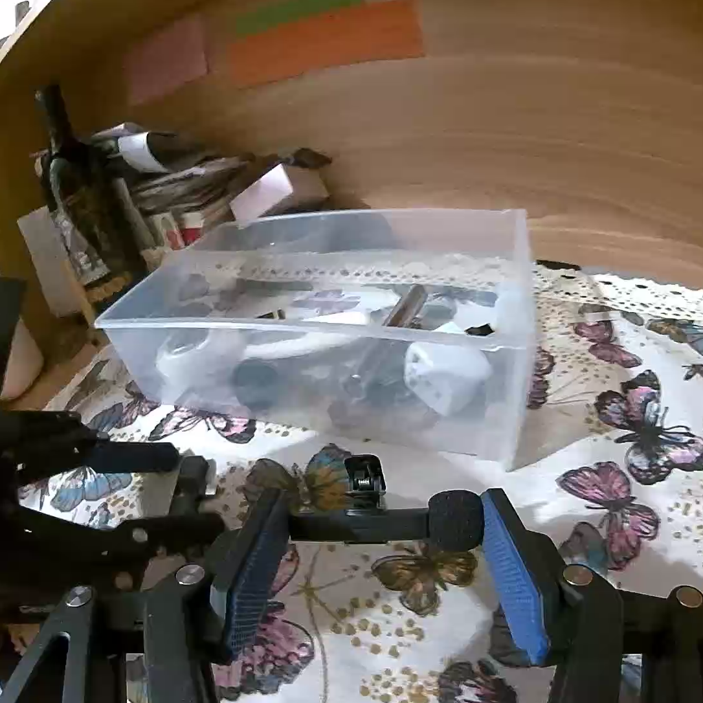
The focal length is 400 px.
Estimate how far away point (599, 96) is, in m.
0.23
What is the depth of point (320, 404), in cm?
20.0
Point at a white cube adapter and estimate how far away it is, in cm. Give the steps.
Pixel: (443, 379)
Opposite edges: (403, 376), (483, 384)
Size in pixels = √((483 − 403)² + (384 − 376)²) = 80 px
True size ≈ 3.3 cm
Distance from the camera = focal length × true size ÷ size in pixels = 400 × 3.3 ÷ 80 = 16.5 cm
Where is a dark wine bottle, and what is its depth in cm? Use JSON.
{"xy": [74, 204], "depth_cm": 25.3}
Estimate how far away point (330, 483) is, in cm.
19.3
